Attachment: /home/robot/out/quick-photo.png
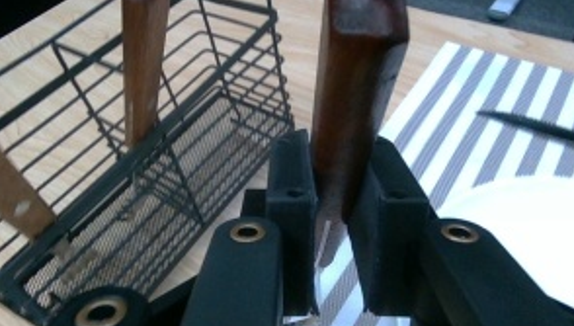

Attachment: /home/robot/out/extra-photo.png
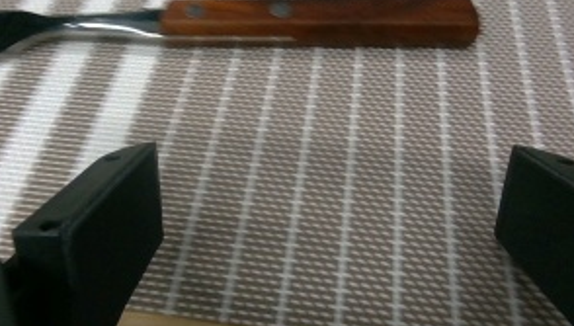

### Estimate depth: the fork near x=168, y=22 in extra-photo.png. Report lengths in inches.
5.2

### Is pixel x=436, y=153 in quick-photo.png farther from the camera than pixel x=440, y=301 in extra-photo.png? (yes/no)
Yes

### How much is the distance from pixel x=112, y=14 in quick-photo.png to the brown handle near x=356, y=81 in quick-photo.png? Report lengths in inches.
22.3

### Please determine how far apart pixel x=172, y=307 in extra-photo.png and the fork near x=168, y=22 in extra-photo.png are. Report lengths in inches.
3.3

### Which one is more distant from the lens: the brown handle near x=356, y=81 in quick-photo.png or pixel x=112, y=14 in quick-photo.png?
pixel x=112, y=14 in quick-photo.png

